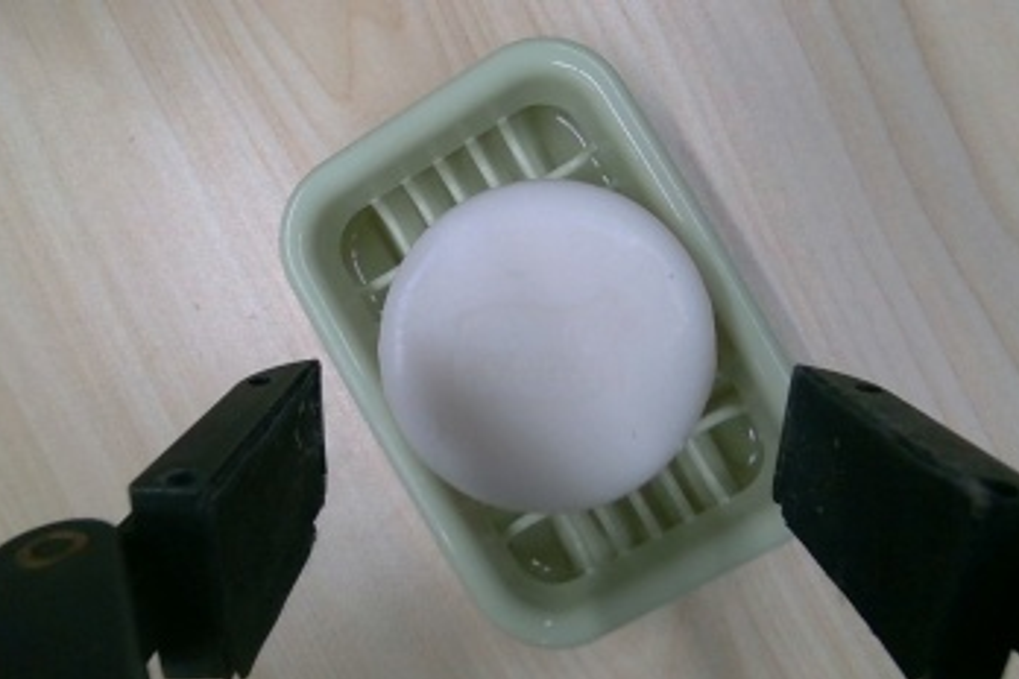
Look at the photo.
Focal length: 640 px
The round white soap bar is how far from the camera?

Somewhere near 11.8 cm.

The pale green soap dish — how wide is it in reality?

That'd be about 8.4 cm.

Compute the real length of the pale green soap dish.

It comes to about 12.0 cm.

Jaw opening for the round white soap bar?

Roughly 6.2 cm.

At what distance from the camera does the pale green soap dish appear?

Maybe 14.0 cm.

